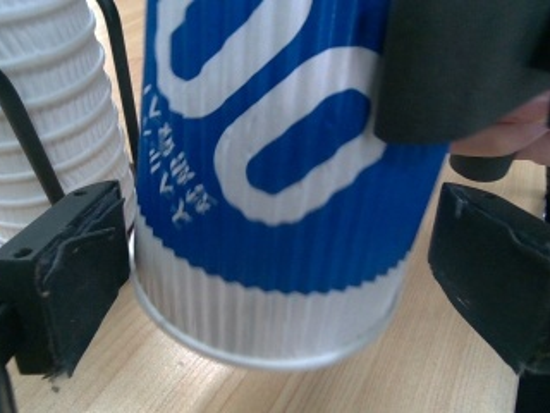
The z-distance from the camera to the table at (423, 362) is 7.3 inches.
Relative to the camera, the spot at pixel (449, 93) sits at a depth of 1.9 inches.
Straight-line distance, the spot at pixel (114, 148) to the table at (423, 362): 7.2 inches.
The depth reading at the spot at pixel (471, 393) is 6.9 inches.
